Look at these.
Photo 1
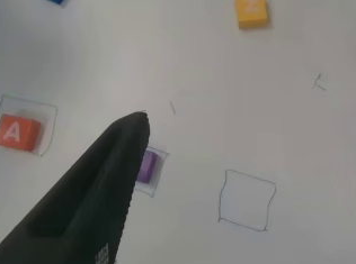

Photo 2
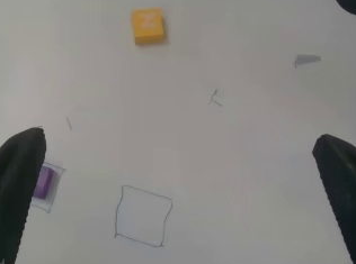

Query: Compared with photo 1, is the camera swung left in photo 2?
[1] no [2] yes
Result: [1]
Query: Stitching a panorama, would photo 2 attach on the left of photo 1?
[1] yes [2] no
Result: [2]
